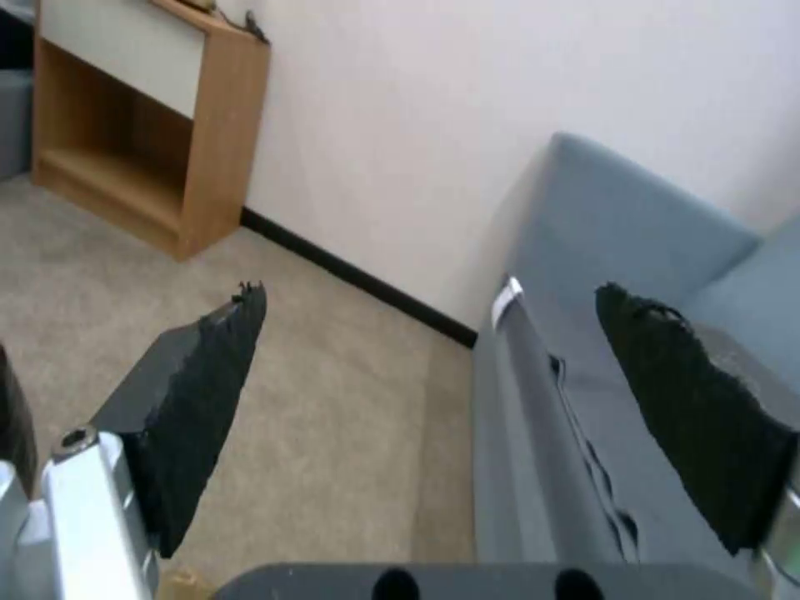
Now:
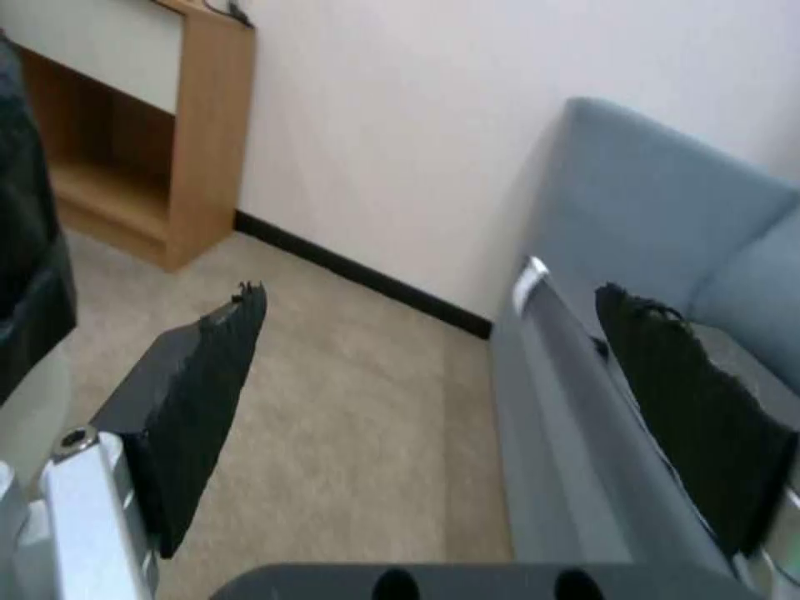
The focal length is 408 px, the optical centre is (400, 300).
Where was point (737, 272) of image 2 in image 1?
[698, 307]
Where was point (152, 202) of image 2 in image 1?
[167, 196]
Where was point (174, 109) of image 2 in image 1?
[193, 115]
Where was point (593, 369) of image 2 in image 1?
[547, 382]
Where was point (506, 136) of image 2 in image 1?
[497, 161]
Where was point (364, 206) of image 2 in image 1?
[363, 214]
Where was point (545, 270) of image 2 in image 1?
[520, 290]
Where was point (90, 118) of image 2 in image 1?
[114, 113]
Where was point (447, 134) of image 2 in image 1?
[443, 155]
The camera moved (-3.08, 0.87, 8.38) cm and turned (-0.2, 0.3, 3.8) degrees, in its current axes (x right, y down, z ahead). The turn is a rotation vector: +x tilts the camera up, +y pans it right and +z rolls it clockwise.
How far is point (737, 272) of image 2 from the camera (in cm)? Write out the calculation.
In image 1: (698, 307)
Lens distortion: small
Corrected for the turn = (698, 307) rotated by (0.2, -0.3, -3.8) degrees = (695, 286)
Disparity in x = 695 − 737 = -42 px
Pixels from centre = 695 − 400 = 295 px
Depth = (focal length × move right − pixels from centre × move ahead) ÷ disparity = (408 × (-3.08) − 295 × 8.38) ÷ (-42) = (-1256.64 − 2472.1) ÷ (-42) = -3728.74 ÷ (-42) = 88.8 cm
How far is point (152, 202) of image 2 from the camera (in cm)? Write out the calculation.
In image 1: (167, 196)
Lens distortion: small, but non-square pixels can throw off triangulation
Estimated depth ≈ 100.8 cm
